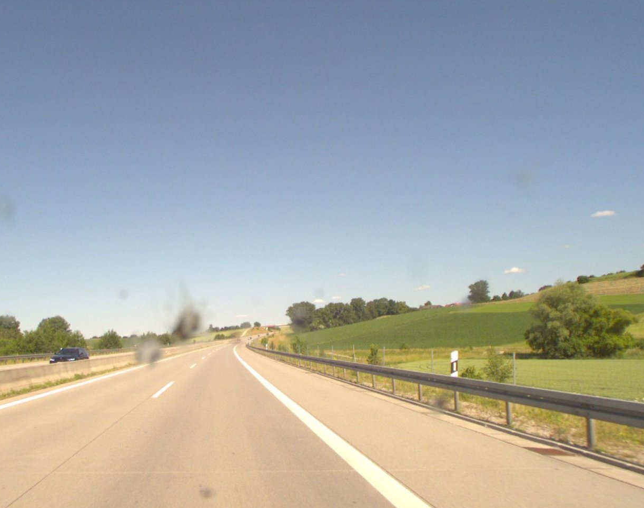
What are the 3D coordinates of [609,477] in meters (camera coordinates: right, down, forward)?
(3.07, 2.45, 6.08)

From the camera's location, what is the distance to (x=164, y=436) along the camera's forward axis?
300 inches

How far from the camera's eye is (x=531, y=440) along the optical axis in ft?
27.6

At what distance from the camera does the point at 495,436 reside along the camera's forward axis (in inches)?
339

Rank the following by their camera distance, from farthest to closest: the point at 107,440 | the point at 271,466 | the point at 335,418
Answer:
1. the point at 335,418
2. the point at 107,440
3. the point at 271,466

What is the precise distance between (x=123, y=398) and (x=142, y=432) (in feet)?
18.5

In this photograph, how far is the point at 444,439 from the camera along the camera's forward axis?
801 centimetres

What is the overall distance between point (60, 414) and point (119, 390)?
18.4ft

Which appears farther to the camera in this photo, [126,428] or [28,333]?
[28,333]

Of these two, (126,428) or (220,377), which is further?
(220,377)

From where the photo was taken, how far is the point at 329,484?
5343mm

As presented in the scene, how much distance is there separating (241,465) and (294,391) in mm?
9843

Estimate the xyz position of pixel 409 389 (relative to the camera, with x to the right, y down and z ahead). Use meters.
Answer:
(2.56, 4.11, 16.09)

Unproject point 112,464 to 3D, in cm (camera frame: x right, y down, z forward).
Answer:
(-262, 258, 576)

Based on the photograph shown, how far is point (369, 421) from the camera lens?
32.3ft

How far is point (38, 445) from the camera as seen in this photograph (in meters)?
6.69

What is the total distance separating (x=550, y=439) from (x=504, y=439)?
1.98 feet

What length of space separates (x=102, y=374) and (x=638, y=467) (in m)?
22.6

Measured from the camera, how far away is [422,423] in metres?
9.69

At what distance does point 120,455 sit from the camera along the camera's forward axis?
623cm

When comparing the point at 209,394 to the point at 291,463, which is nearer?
the point at 291,463

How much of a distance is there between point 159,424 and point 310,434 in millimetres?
2922

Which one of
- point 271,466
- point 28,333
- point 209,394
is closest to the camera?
point 271,466
